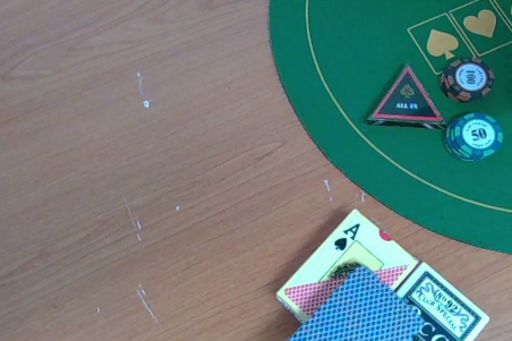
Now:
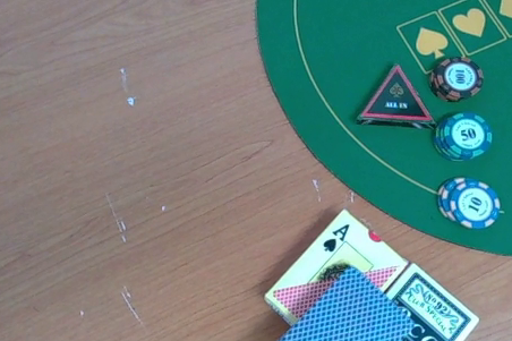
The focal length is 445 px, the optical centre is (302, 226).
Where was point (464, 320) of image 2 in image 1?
[475, 318]
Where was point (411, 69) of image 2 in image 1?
[422, 70]
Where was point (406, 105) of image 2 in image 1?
[416, 106]
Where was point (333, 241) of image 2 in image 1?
[344, 240]
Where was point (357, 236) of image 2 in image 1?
[368, 235]
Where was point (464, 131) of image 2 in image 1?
[475, 132]
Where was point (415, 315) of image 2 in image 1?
[425, 313]
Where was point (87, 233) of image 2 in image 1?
[104, 232]
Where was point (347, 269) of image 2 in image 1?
[357, 267]
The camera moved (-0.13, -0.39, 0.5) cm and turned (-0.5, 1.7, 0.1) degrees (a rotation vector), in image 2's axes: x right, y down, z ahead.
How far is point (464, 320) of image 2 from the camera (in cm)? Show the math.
In image 1: (475, 318)
Lens distortion: small
Corrected for the turn = (475, 318) rotated by (0.5, -1.7, -0.1) degrees = (460, 313)
Parallax in y = 313 - 320 = -7 px, too small to triangulate
Depth by eye: about 32.8 cm
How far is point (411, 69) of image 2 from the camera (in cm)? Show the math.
In image 1: (422, 70)
Lens distortion: small
Corrected for the turn = (422, 70) rotated by (0.5, -1.7, -0.1) degrees = (408, 67)
Parallax in x = 408 - 411 = -3 px, too small to triangulate
Depth by eye: about 40.1 cm
